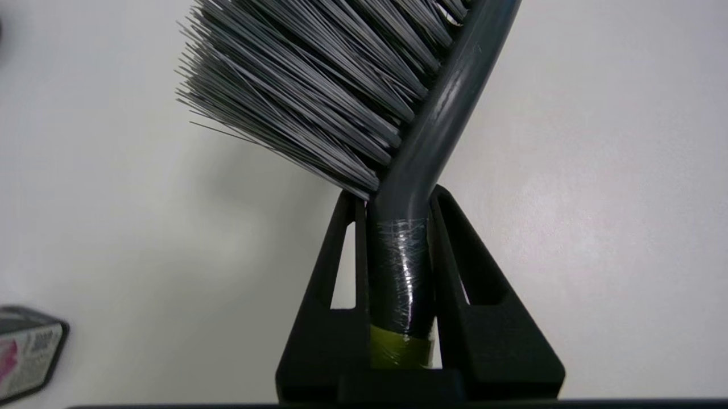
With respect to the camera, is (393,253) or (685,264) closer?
(393,253)

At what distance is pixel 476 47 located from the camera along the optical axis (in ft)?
0.35

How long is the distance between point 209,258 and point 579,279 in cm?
21.7

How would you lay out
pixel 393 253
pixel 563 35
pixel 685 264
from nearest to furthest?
1. pixel 393 253
2. pixel 685 264
3. pixel 563 35

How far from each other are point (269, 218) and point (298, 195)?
0.02 m

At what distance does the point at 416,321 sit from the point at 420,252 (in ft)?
0.06

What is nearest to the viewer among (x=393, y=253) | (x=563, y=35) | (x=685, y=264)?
(x=393, y=253)

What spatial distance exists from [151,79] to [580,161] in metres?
0.28

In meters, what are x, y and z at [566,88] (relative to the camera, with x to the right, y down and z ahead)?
(0.121, -0.075, 0.224)

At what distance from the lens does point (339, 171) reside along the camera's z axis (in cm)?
10.8

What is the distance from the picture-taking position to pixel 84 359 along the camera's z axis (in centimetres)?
21.6

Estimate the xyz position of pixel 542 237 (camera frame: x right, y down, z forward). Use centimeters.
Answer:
(9.9, 1.6, 20.9)

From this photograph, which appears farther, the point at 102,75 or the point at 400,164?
the point at 102,75

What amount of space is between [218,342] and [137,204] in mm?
101

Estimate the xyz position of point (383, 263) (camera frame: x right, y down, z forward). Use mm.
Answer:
(4, 15, 102)

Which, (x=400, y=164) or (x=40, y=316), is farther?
(x=40, y=316)

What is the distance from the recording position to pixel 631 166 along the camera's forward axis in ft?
0.70

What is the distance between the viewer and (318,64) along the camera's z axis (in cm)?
10.6

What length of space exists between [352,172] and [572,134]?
171 millimetres

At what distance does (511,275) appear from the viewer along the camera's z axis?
0.21 metres

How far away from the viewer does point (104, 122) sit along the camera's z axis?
0.794 feet

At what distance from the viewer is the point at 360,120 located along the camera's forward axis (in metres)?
0.11

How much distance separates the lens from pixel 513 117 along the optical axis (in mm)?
222
